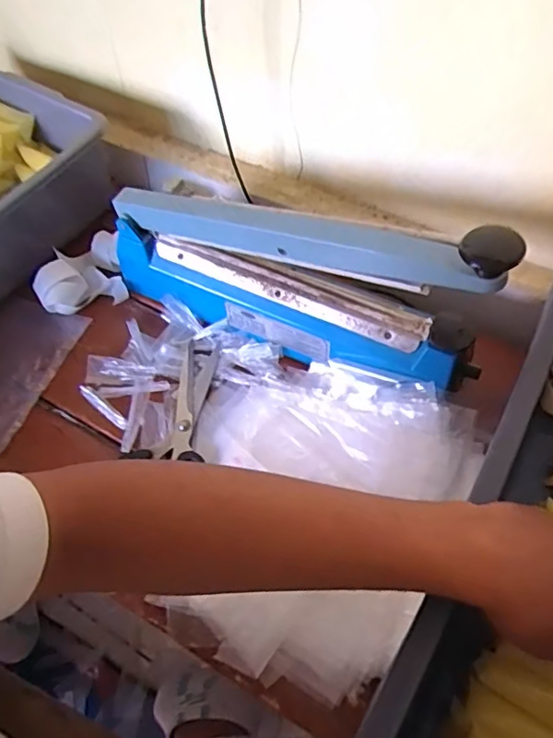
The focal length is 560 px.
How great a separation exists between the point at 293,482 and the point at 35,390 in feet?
1.278

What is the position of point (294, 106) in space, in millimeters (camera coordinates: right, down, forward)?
(20, -296, 629)

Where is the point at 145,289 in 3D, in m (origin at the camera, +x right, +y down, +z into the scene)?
(-0.156, -0.095, 0.665)

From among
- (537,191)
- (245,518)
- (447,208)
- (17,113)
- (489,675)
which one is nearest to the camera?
(245,518)

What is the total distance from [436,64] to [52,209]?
1.611ft

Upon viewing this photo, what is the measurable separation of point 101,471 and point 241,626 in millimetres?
220

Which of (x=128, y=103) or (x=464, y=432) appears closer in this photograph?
(x=464, y=432)

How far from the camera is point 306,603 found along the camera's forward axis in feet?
1.555

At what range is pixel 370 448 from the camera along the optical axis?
52.6cm

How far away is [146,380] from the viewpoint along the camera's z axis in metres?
0.608

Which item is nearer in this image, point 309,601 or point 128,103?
point 309,601

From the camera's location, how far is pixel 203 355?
0.624 meters

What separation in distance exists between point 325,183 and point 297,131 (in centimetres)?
6.8

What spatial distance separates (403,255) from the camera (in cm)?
45.6

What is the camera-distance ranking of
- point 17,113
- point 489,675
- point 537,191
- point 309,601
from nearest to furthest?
point 489,675 → point 309,601 → point 537,191 → point 17,113

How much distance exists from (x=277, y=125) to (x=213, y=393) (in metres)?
0.325

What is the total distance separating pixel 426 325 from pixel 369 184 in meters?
0.218

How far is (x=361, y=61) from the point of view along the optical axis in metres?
0.568

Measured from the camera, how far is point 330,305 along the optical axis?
0.556 metres

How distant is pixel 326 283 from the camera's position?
56.1 centimetres

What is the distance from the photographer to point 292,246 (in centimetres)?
50.3

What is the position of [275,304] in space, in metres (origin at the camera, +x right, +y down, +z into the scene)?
(-0.001, -0.067, 0.580)

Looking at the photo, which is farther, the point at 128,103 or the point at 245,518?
the point at 128,103
